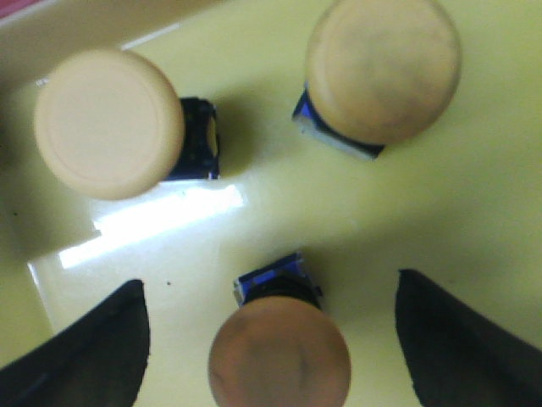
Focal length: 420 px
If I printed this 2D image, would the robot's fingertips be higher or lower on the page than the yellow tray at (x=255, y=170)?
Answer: The robot's fingertips are lower in the 2D image.
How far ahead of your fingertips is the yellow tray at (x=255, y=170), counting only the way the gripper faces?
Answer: The forward offset of the yellow tray at (x=255, y=170) from the gripper's fingertips along the tool axis is 7.8 cm.
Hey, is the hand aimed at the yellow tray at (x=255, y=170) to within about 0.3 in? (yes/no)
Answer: no
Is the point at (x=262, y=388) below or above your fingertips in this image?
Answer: The point at (x=262, y=388) appears below the fingertips in the image.
